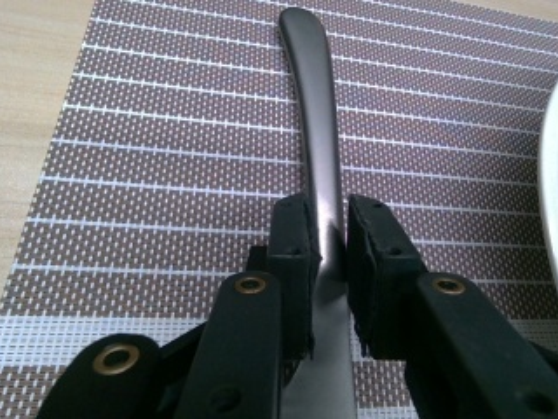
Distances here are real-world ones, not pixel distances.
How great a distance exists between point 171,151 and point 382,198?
69 millimetres

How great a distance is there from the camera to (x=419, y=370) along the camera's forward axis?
0.071 meters

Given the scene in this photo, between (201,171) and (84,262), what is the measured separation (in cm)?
4.0

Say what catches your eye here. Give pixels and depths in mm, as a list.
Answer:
- metal utensil handle (316,112): 121 mm
- striped placemat (143,175): 113 mm

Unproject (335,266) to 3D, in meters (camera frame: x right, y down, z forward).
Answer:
(0.014, 0.014, 0.093)

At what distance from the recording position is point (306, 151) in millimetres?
115

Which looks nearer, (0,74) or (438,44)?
(0,74)

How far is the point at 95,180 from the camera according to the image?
10.9cm

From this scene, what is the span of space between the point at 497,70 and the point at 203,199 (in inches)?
5.66

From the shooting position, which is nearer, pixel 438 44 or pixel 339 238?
pixel 339 238

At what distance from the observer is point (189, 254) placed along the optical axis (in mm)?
105

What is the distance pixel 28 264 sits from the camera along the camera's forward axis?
9.7 centimetres

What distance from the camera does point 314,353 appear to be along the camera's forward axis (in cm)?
8.5

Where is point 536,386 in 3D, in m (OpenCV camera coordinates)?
(0.034, 0.023, 0.047)

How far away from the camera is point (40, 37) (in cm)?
12.6

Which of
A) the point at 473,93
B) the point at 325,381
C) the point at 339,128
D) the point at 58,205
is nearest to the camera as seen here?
the point at 325,381

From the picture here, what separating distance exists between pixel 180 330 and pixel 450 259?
85 millimetres

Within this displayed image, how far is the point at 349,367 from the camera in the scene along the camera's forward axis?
87 millimetres
